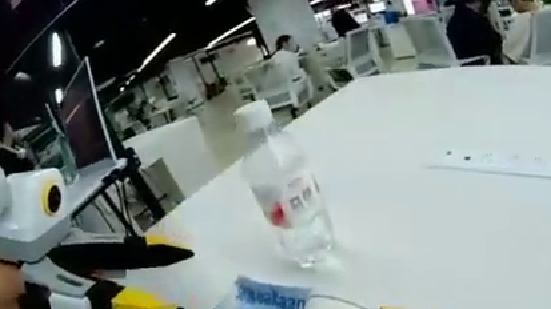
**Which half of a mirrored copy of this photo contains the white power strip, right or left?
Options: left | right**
left

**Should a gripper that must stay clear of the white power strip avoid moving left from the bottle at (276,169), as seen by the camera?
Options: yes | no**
no

